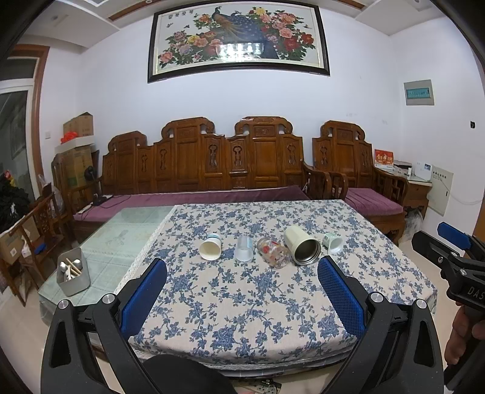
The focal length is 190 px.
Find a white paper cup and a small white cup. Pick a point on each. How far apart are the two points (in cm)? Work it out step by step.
White paper cup: pixel (210, 247), depth ≈ 56.3 cm
Small white cup: pixel (333, 242), depth ≈ 55.5 cm
Difference in the image plane ≈ 39.8 cm
Depth difference = 56.3 - 55.5 = 0.8 cm
Total distance = sqrt(difference in the image plane^2 + depth difference^2) = sqrt(39.8^2 + 0.8^2) = 39.8 cm
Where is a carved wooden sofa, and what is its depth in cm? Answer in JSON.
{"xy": [205, 163], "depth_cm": 161.5}
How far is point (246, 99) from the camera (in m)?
1.494
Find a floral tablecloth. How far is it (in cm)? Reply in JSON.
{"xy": [242, 302], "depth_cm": 41.0}
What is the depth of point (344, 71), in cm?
132.0
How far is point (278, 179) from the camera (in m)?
1.614
